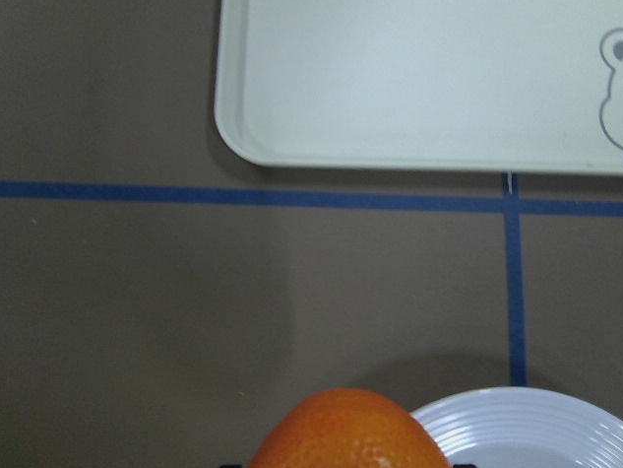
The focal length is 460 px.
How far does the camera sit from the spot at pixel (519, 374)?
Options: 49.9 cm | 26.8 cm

26.8 cm

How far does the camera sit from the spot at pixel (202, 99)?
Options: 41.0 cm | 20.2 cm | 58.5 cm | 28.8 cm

28.8 cm

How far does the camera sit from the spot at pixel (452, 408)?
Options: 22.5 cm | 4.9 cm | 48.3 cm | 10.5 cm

22.5 cm

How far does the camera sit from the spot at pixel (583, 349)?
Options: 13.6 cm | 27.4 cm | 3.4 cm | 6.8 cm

27.4 cm

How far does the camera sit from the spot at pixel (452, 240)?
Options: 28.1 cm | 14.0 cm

28.1 cm

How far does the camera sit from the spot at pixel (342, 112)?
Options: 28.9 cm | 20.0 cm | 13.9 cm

28.9 cm

